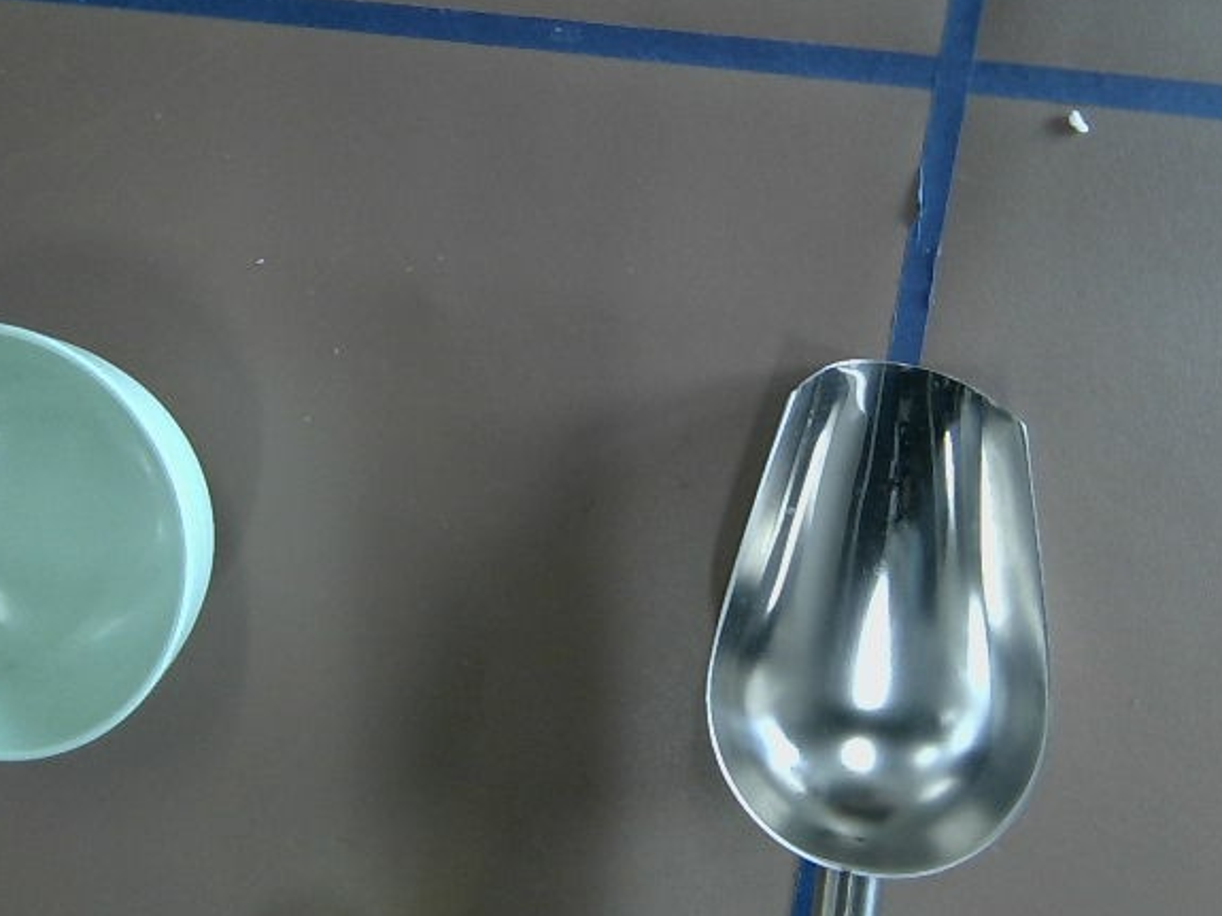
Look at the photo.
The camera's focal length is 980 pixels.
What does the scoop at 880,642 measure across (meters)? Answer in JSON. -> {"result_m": 0.098}
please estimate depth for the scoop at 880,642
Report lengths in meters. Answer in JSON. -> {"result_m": 0.297}
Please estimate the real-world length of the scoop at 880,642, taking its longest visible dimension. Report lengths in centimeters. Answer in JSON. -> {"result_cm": 15.3}
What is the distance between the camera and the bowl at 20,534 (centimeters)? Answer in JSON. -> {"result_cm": 34.8}
